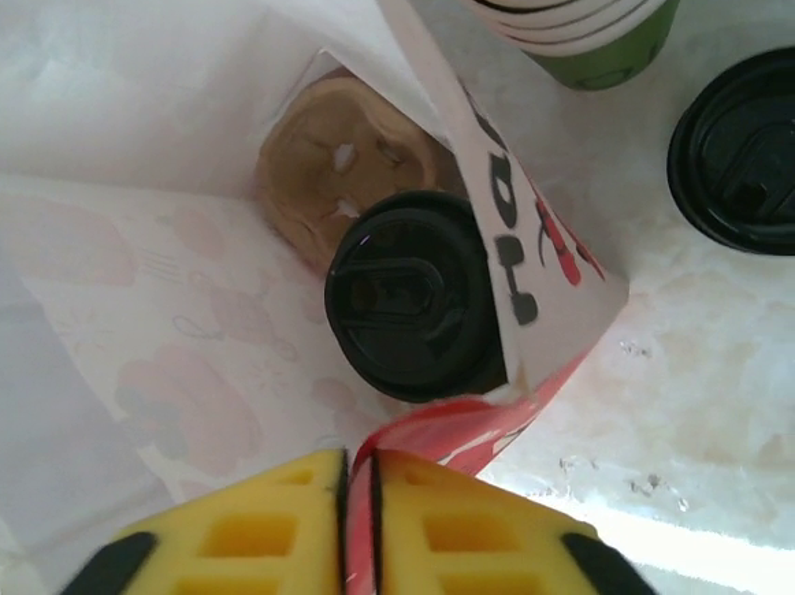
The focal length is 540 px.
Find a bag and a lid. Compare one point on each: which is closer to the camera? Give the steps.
Bag: pixel (130, 352), depth ≈ 18.7 cm
Lid: pixel (732, 144), depth ≈ 24.8 cm
Compare the depths: 18.7 < 24.8
Closer to the camera: bag
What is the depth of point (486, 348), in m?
0.19
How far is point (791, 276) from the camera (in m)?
0.26
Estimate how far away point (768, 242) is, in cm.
23.6
